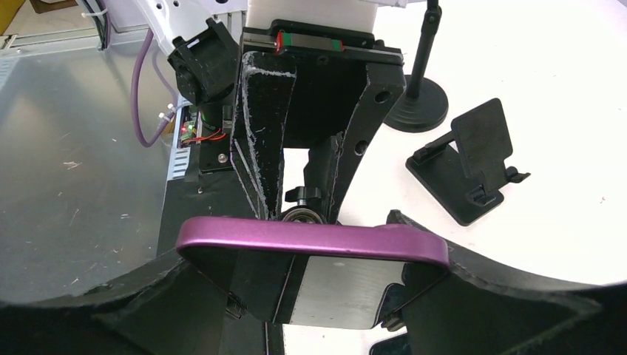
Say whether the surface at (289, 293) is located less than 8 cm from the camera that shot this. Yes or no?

no

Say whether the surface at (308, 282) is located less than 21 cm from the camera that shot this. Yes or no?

yes

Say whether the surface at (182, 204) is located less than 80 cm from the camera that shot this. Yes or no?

yes

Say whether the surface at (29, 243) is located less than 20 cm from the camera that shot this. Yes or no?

no

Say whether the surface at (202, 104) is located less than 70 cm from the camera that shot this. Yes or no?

yes

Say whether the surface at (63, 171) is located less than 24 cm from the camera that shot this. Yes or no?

no

